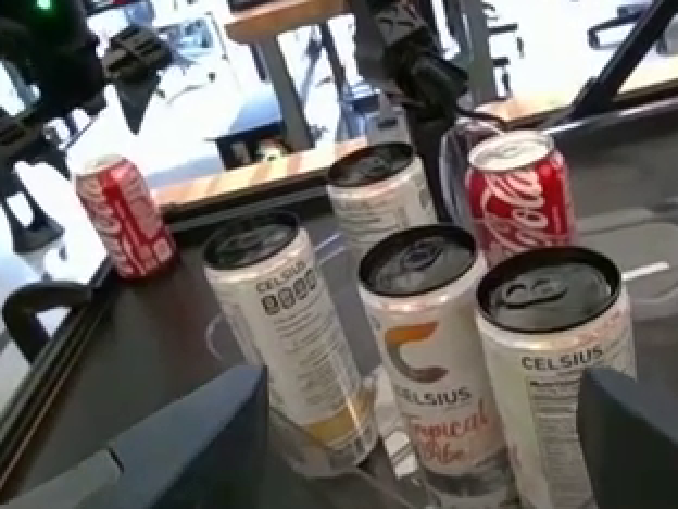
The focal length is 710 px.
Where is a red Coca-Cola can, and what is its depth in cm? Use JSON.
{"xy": [111, 185], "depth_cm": 70.2}
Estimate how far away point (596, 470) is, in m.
0.099
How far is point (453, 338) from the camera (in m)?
0.297
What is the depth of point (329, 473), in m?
0.422
